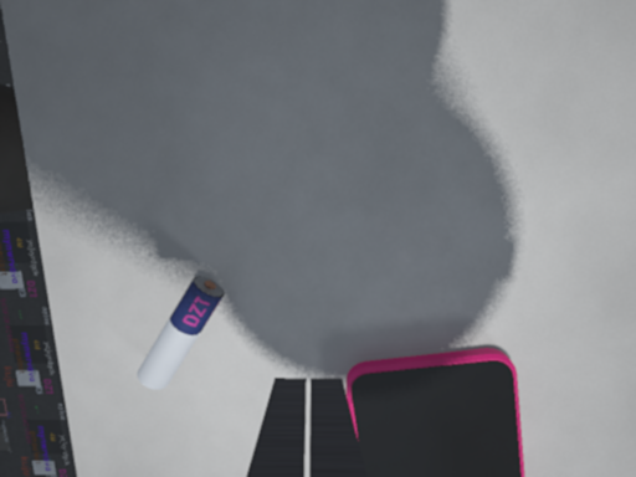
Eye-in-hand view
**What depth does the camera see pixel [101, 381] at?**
Its depth is about 0.174 metres.

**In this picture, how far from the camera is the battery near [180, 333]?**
About 0.151 metres.

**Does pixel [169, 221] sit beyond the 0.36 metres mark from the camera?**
No

